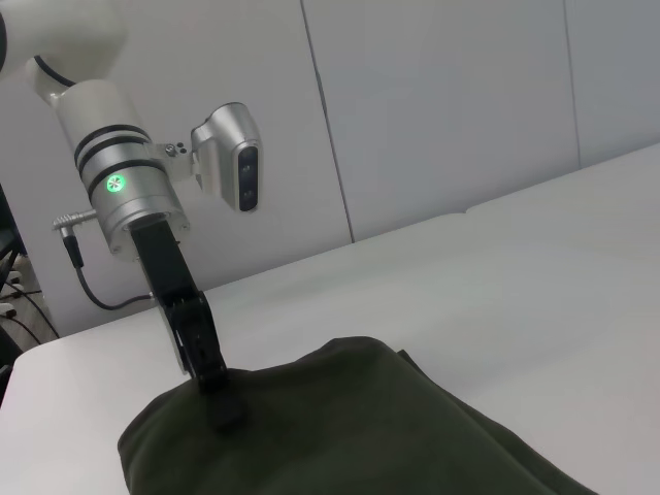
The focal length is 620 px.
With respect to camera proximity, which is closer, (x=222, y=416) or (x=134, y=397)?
(x=222, y=416)

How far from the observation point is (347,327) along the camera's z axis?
0.595 meters

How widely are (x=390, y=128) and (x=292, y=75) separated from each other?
0.506 ft

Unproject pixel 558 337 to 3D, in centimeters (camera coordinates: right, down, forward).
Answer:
(17.1, 6.8, 48.5)

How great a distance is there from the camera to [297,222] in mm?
855

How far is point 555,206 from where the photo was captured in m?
0.814

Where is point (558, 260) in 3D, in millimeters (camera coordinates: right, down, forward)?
(226, 11, 637)

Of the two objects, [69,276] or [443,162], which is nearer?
[69,276]

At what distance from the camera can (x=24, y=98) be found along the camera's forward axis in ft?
2.368

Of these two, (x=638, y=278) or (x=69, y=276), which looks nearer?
(x=638, y=278)

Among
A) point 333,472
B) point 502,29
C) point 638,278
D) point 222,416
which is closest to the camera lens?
point 333,472

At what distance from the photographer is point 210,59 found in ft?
2.538

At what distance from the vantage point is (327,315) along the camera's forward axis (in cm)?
63.9

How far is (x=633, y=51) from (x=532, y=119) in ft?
0.641

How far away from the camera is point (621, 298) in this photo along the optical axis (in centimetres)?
52.4

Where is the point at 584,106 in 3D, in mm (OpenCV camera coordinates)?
(375, -217, 953)

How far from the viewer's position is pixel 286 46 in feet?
2.619

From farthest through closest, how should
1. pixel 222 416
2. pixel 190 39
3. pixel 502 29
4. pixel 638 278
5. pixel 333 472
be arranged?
pixel 502 29 > pixel 190 39 > pixel 638 278 > pixel 222 416 > pixel 333 472

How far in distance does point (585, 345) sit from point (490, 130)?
1.688 feet

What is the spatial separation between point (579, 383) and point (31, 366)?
0.557m

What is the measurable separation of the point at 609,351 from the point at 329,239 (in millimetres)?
480

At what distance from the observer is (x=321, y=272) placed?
0.771 meters

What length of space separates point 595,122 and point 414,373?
676 mm
